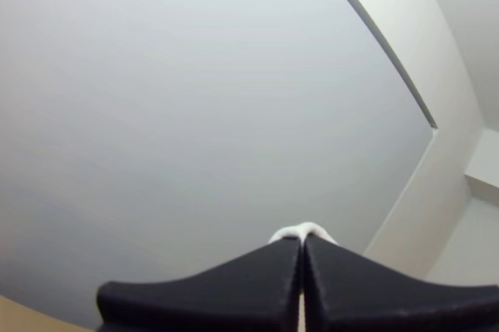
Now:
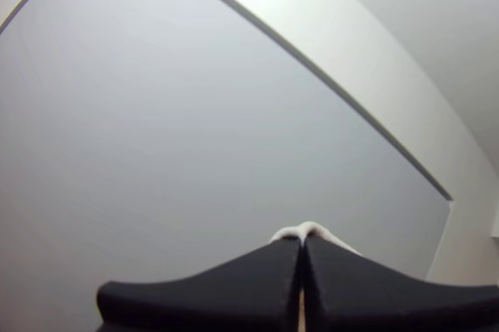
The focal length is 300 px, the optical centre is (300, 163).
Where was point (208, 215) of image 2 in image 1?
[187, 105]
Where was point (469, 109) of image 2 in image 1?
[471, 45]
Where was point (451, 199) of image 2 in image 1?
[435, 127]
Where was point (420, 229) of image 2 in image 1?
[400, 151]
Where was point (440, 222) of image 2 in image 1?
[421, 147]
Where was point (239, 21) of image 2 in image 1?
out of view
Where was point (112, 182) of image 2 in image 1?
[85, 66]
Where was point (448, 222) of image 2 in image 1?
[428, 150]
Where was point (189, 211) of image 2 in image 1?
[167, 99]
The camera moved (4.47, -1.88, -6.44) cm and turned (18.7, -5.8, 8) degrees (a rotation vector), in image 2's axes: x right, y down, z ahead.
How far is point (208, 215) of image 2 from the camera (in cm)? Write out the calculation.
In image 1: (187, 105)
Lens distortion: too large to triangulate
Depth by eye ≈ 78.2 cm
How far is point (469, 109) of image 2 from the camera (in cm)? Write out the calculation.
In image 1: (471, 45)
Lens distortion: too large to triangulate
Depth by eye ≈ 124.6 cm
